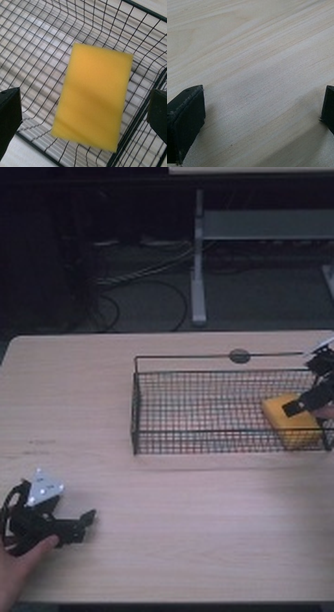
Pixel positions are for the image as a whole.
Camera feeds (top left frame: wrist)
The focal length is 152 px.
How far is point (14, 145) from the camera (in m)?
0.193
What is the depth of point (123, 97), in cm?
15.3
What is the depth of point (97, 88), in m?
0.157
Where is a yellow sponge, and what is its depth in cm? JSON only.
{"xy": [94, 95], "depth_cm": 15.5}
